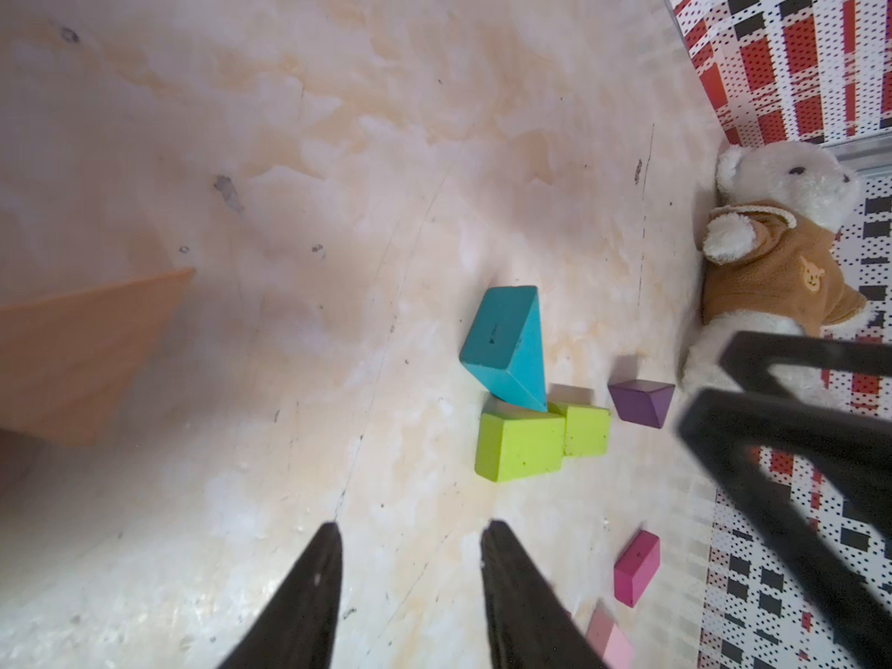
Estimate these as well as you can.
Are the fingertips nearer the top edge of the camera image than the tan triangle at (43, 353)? no
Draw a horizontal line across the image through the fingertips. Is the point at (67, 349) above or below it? above
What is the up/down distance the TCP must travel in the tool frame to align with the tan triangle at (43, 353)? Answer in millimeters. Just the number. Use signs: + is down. -53
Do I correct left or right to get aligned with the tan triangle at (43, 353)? left
